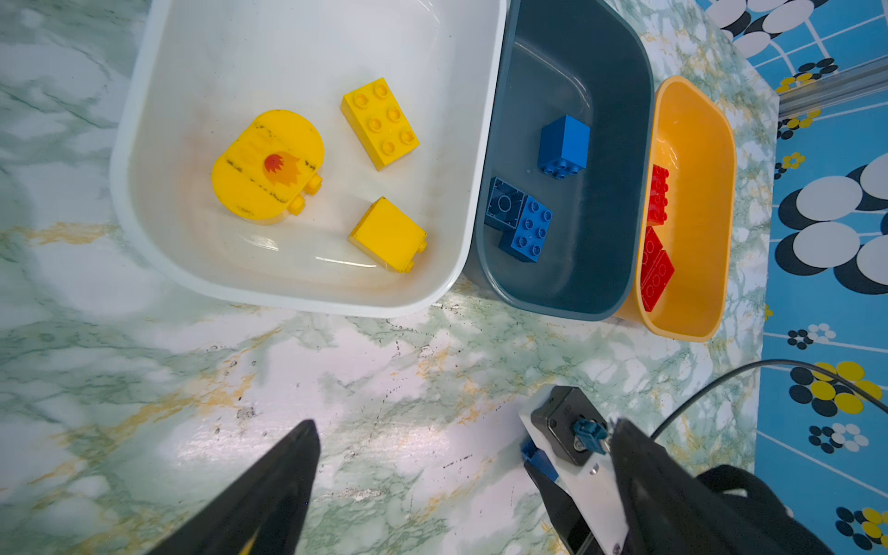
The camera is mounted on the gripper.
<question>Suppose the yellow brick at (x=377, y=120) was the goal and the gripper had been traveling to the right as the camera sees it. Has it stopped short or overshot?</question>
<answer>Overshot.</answer>
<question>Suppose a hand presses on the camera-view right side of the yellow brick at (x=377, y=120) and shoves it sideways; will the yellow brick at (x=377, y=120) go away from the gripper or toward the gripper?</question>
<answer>Away from the gripper.</answer>
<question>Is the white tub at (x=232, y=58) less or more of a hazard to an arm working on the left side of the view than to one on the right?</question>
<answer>More.</answer>
